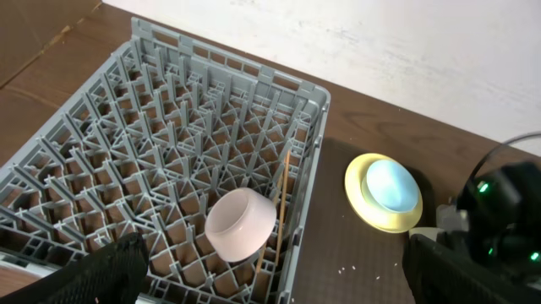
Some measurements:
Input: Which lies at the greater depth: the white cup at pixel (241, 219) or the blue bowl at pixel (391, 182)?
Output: the blue bowl
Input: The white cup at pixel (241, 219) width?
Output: 10.7 cm
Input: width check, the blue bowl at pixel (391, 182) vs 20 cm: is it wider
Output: no
